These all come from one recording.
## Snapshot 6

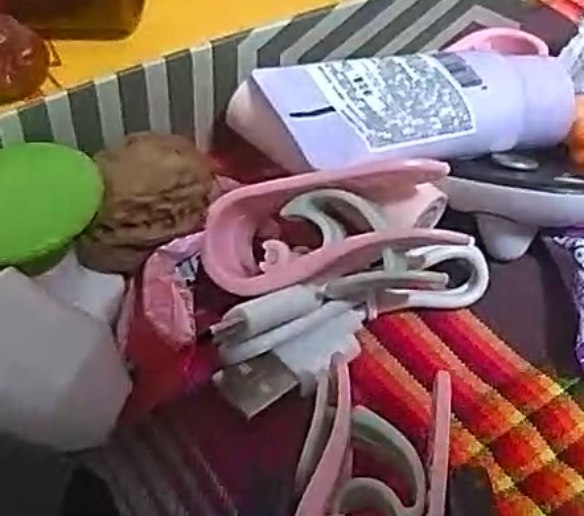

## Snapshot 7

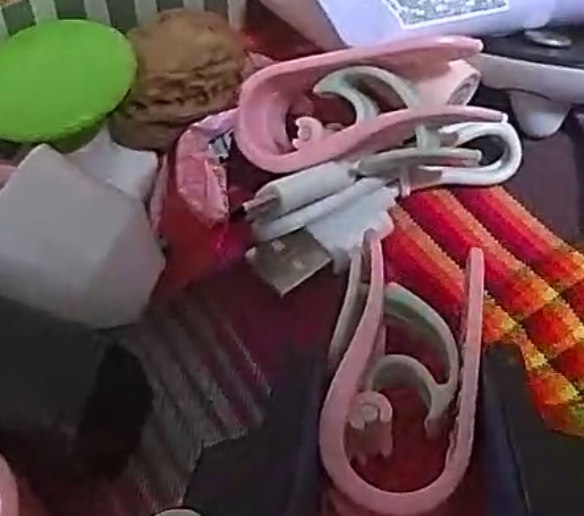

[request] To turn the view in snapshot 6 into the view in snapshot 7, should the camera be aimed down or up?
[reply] down
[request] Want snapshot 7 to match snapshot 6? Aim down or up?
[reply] up
